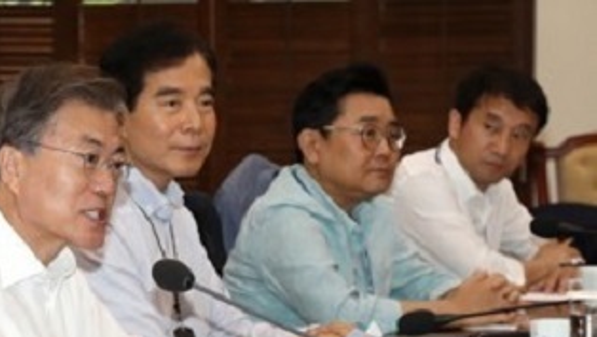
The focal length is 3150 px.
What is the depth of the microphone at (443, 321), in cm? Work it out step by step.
Edge pixels: (397, 329), (567, 301)
Physical span parallel to the image plane ~ 32.9 cm
Span in pixels = sqrt((567 - 397)**2 + (329 - 301)**2) = 172 px
Distance = focal length * physical span / span in pixels = 3150 * 32.9 / 172 = 602.5 cm
